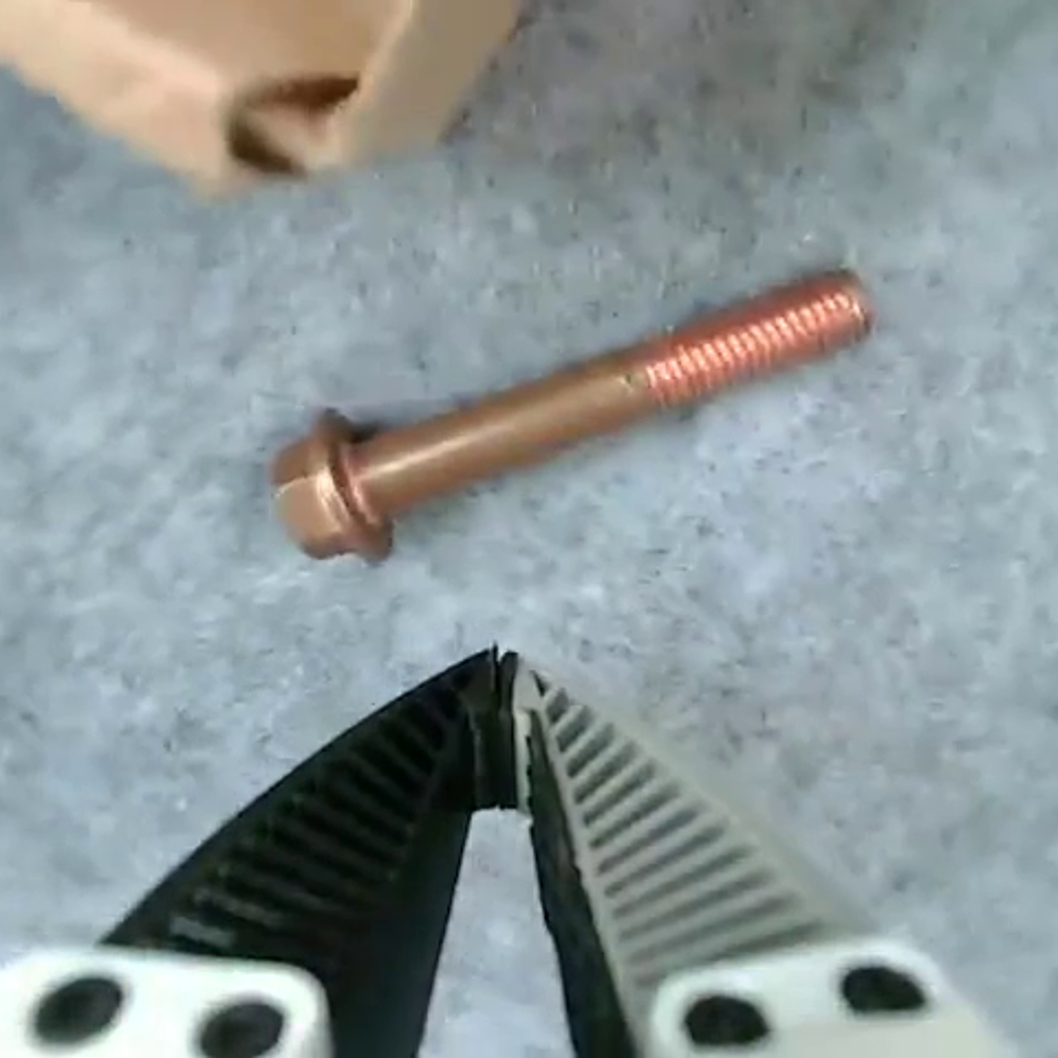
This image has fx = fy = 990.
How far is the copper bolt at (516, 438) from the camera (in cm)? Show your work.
Real size ≈ 7.5 cm
Opposite edges: (279, 507), (859, 339)
Apparent size = sqrt((859 - 279)^2 + (507 - 339)^2) = 604 px
Distance from the camera = focal length * real size / apparent size = 990 * 7.5 / 604 = 12.3 cm
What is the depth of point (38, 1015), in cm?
6.9
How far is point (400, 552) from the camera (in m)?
0.138
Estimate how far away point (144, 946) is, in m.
0.077
